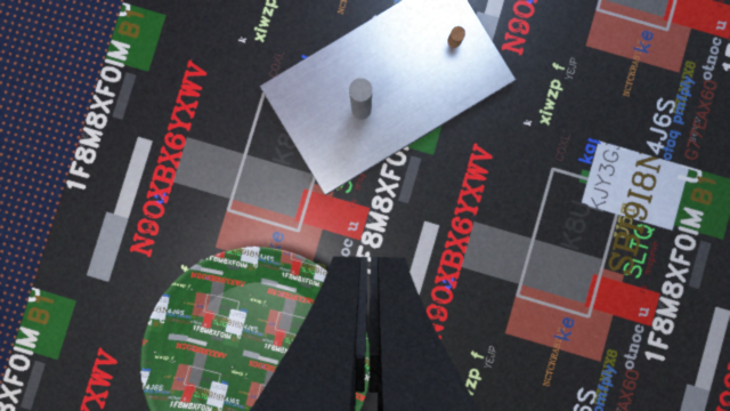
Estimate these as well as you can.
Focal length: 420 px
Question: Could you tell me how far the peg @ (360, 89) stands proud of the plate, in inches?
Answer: 2.4 inches

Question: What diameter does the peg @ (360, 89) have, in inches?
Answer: 0.7 inches

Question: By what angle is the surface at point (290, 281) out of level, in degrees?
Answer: 23°

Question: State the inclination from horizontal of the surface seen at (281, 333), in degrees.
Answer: 0°

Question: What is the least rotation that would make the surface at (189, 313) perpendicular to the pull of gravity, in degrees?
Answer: 23°

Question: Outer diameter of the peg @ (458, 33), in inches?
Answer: 0.6 inches

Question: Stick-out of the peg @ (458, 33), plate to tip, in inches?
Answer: 0.6 inches

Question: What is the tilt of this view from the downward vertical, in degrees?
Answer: 2°

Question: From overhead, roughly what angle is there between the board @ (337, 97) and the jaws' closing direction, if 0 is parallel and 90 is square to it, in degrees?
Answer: 32°

